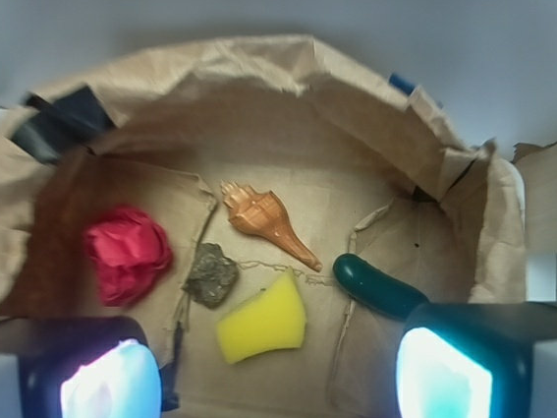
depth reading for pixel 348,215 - 9.2 in
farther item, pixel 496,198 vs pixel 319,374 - pixel 319,374
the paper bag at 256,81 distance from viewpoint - 6.0 in
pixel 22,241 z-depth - 4.9 in
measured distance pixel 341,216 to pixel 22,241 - 7.4 in
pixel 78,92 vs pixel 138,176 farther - pixel 138,176
